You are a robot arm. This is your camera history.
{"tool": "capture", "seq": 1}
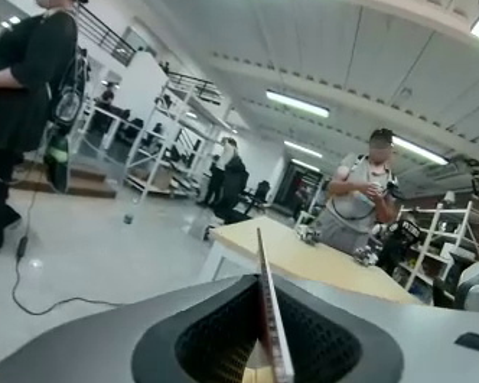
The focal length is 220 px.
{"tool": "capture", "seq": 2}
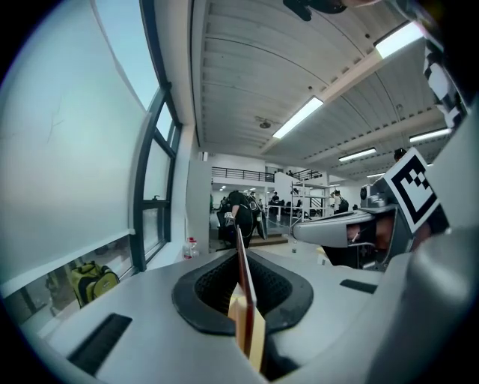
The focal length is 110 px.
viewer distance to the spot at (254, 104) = 5.5 ft
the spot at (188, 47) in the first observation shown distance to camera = 10.7 ft
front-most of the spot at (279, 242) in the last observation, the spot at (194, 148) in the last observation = The spot at (194, 148) in the last observation
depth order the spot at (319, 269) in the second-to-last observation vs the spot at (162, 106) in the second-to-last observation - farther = The spot at (162, 106) in the second-to-last observation
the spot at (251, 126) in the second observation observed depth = 7.6 ft
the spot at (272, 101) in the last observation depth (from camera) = 5.1 ft
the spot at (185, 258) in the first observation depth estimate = 7.0 ft
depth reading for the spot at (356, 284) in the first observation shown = 2.7 ft
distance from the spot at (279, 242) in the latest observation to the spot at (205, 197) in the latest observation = 7.6 ft
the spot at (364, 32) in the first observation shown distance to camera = 5.5 ft
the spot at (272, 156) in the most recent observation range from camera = 11.7 ft
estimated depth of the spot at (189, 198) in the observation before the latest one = 15.5 ft
